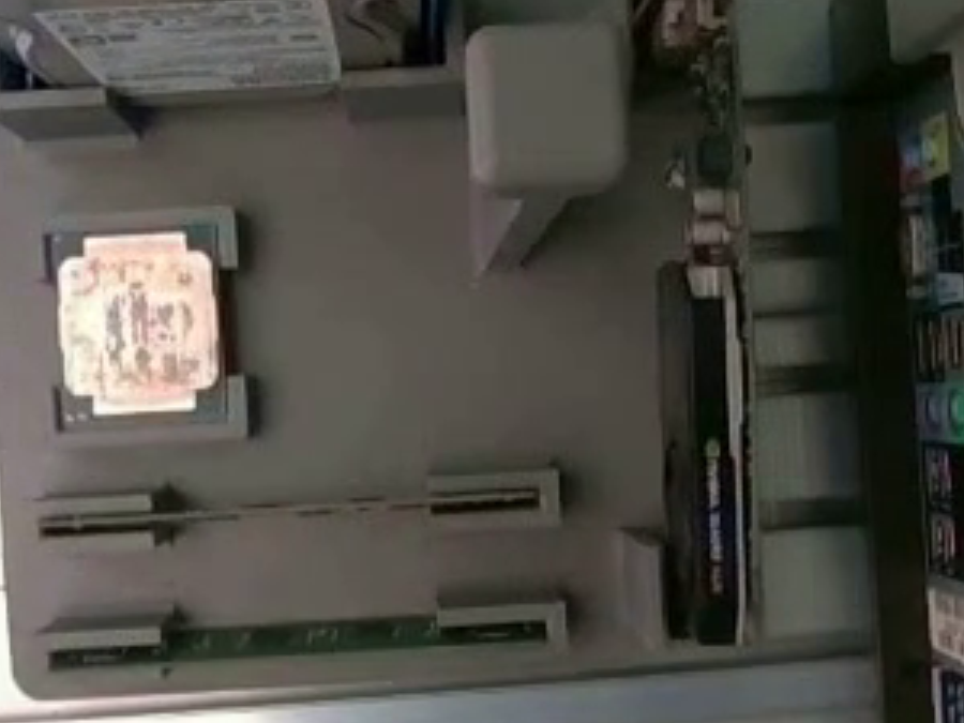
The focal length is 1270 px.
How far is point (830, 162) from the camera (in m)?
0.37
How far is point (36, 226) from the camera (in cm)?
35.3
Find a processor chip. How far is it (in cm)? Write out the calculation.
Position in the image: (139, 319)
Endpoints: (135, 237), (143, 413)
Apparent size = √((143 − 135)² + (413 − 237)²) = 176 px
Actual size ≈ 4.9 cm
Distance = focal length × actual size ÷ apparent size = 1270 × 4.9 ÷ 176 = 35.4 cm
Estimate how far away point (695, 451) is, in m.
0.29
